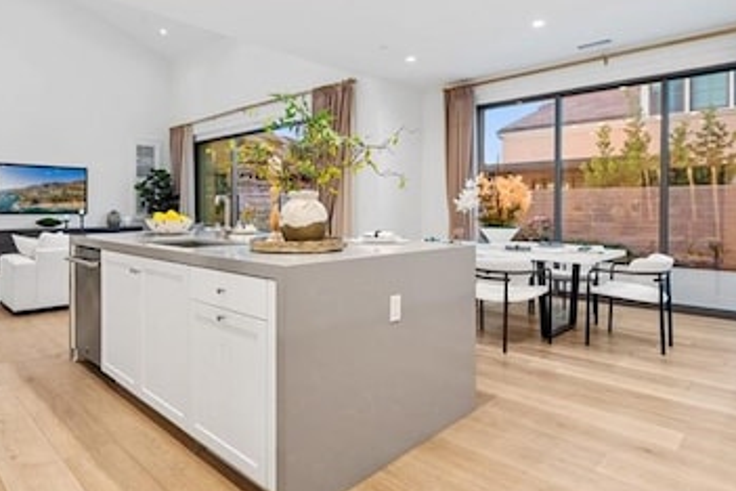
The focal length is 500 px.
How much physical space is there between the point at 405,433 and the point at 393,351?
0.38 metres

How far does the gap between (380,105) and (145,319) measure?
4455 millimetres

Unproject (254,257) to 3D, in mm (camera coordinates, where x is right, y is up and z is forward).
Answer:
(-437, -35, 1918)

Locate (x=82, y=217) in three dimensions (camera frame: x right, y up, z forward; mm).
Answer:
(-5048, 534, 8707)

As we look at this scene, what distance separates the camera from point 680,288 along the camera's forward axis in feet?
16.5

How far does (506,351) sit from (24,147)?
832 cm

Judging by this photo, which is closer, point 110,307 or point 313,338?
point 313,338

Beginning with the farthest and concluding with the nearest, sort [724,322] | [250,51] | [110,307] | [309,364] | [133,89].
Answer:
1. [133,89]
2. [250,51]
3. [724,322]
4. [110,307]
5. [309,364]

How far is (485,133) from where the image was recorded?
6.23 metres

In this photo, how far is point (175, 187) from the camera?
375 inches

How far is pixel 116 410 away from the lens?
2608mm

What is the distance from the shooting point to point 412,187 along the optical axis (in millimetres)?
6734

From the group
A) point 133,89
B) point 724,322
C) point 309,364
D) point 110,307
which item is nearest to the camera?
point 309,364

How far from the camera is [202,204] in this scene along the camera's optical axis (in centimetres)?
942

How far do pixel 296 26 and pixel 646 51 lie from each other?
3.38m

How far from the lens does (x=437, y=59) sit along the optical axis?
17.7 ft

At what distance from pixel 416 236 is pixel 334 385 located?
512 cm

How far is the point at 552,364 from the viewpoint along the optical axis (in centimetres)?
342

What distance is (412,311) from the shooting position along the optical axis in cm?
217

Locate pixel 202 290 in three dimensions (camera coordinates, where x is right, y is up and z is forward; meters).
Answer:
(-0.66, -0.17, 1.98)

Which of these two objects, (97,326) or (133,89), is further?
(133,89)

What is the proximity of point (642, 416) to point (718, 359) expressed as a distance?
4.49ft

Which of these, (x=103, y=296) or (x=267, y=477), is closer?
(x=267, y=477)
